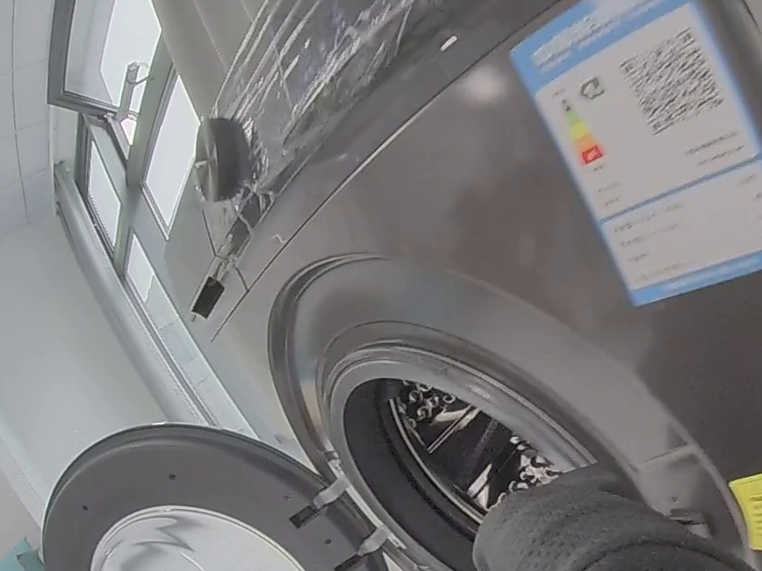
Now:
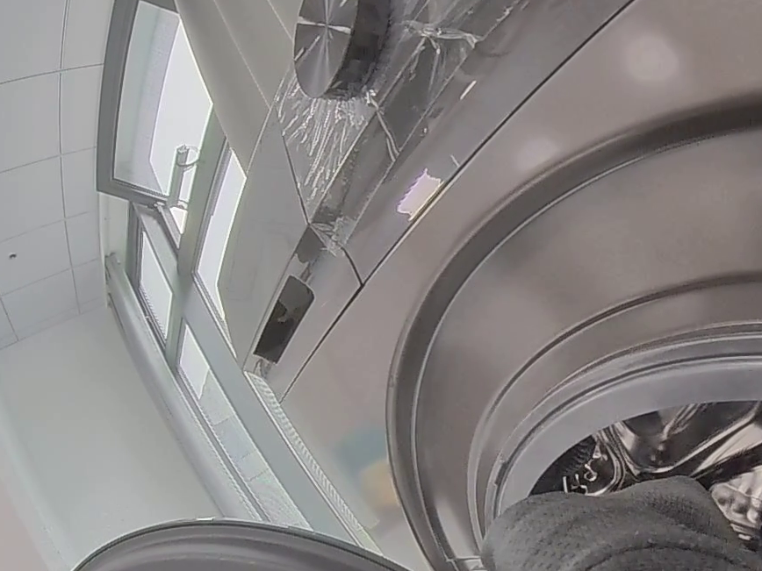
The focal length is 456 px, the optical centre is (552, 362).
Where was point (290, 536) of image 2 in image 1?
[218, 434]
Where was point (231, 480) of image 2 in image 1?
[175, 382]
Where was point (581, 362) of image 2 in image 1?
[350, 348]
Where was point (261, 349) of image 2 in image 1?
[197, 308]
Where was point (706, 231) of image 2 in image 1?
[380, 300]
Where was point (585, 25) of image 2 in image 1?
[315, 203]
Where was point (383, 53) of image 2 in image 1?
[238, 184]
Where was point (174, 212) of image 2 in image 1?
[123, 123]
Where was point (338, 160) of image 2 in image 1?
[226, 228]
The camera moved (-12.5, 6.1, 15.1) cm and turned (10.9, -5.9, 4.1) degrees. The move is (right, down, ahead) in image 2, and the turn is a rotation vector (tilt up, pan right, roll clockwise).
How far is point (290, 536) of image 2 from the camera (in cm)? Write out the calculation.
In image 1: (218, 434)
Lens distortion: too large to triangulate
Depth by eye ≈ 27.3 cm
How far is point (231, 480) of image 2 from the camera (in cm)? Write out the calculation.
In image 1: (175, 382)
Lens distortion: too large to triangulate
Depth by eye ≈ 291.7 cm
